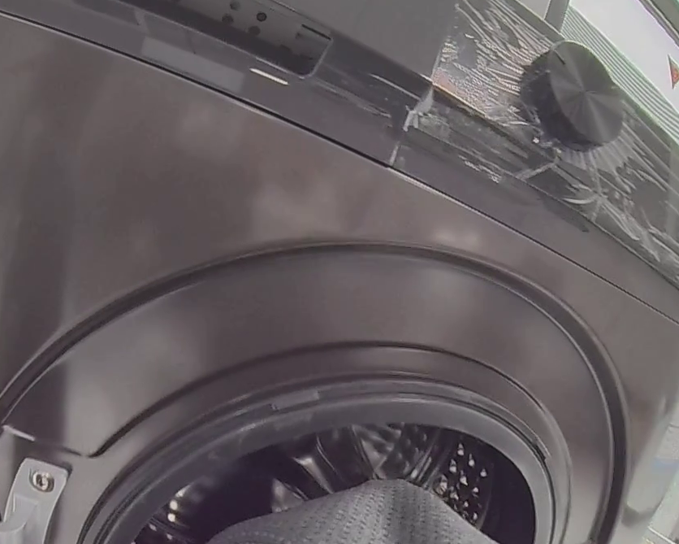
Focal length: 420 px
Measured in 3D, the distance from the spot at pixel (86, 350) to the spot at pixel (363, 73) is 17 centimetres.
Measured in 3D, the distance from the spot at pixel (351, 223) to the spot at pixel (105, 320) is 11 centimetres.
The depth at the spot at pixel (376, 108) is 17 centimetres.
